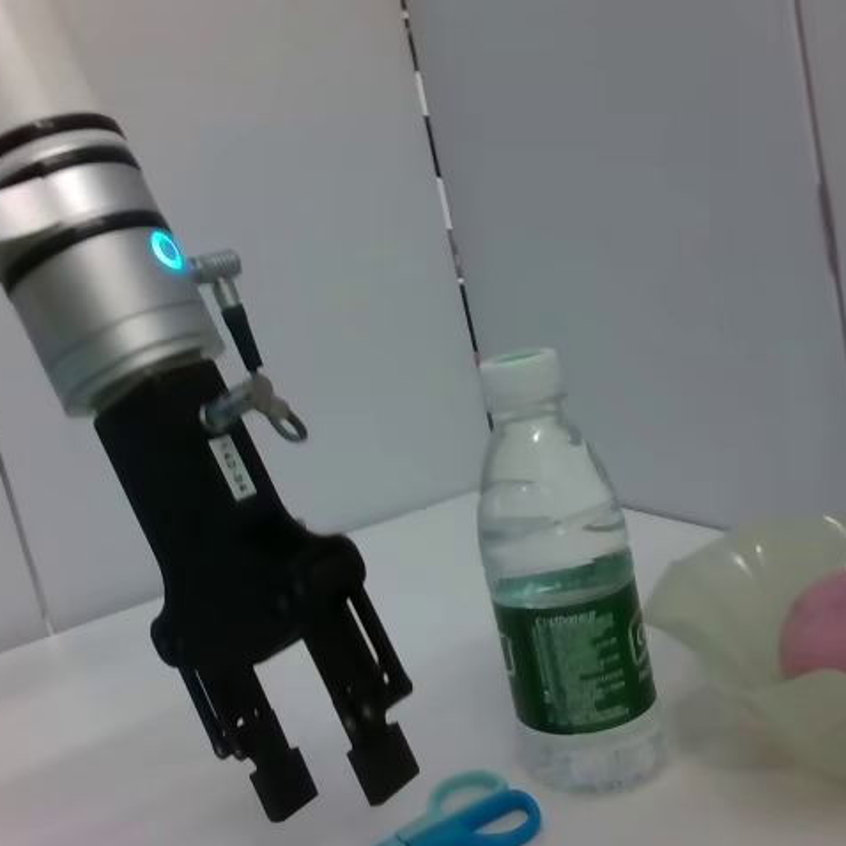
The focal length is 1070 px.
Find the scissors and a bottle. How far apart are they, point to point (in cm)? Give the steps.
Scissors: pixel (459, 823), depth ≈ 42.2 cm
Bottle: pixel (556, 556), depth ≈ 41.5 cm
Difference across the image ≈ 11.2 cm
Depth difference = 42.2 - 41.5 = 0.7 cm
Distance = √(difference across the image² + depth difference²) = √(11.2² + 0.7²) = 11.2 cm
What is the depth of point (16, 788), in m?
0.560
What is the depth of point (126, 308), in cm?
35.2
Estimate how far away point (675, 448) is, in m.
0.730
